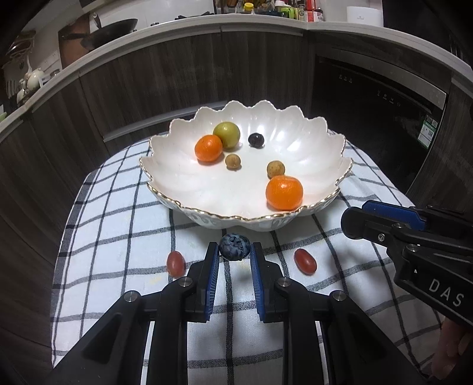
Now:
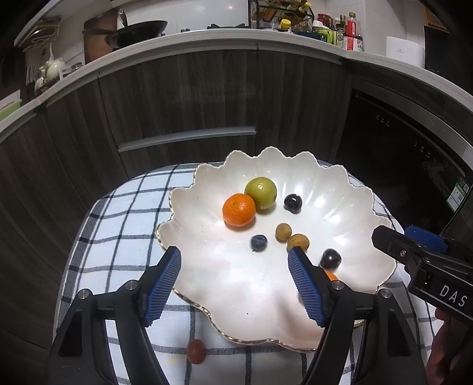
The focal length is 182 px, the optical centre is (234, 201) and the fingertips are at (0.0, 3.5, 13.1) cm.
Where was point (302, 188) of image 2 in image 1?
[264, 128]
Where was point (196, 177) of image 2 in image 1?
[171, 129]
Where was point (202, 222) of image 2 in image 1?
[179, 163]
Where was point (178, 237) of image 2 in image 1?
[160, 170]
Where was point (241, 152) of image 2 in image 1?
[208, 108]
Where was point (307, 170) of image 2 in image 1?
[267, 114]
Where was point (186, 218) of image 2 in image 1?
[165, 158]
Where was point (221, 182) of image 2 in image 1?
[192, 131]
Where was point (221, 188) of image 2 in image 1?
[192, 135]
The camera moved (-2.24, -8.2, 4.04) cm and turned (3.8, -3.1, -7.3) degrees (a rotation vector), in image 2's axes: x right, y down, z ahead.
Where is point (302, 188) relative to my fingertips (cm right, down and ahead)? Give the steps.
In image 1: (264, 128)
Lens distortion: too large to triangulate
Depth by eye ~ 28.3 cm
Right of the camera ~ 11.2 cm
Down from the camera ~ -2.2 cm
Offset = (right, down, depth) - fingertips = (11.2, -2.2, 28.3) - (0.0, 3.5, 13.1) = (11.2, -5.7, 15.2) cm
Would closing now pinch that exact spot? no
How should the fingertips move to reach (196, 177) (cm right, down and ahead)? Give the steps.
In image 1: (171, 129)
Lens distortion: too large to triangulate
Depth by eye ~ 25.1 cm
Right of the camera = (x - centre x) * depth / focal length = (196 - 234) * 25.1 / 182 = -5.2 cm
Down from the camera = (y - centre y) * depth / focal length = (177 - 201) * 25.1 / 182 = -3.3 cm
Offset = (right, down, depth) - fingertips = (-5.2, -3.3, 25.1) - (0.0, 3.5, 13.1) = (-5.2, -6.8, 12.0) cm
Would closing now pinch that exact spot? no
